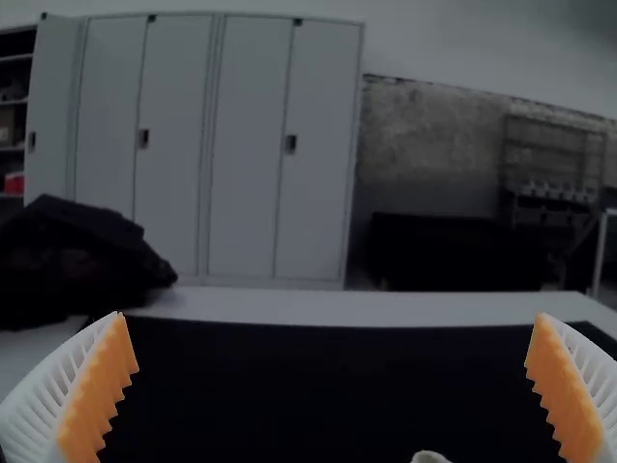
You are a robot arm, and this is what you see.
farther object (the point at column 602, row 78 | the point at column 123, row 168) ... the point at column 602, row 78
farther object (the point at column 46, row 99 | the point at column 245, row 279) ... the point at column 245, row 279
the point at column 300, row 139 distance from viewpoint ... 349 cm
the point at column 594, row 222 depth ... 318 cm
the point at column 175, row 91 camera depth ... 334 cm
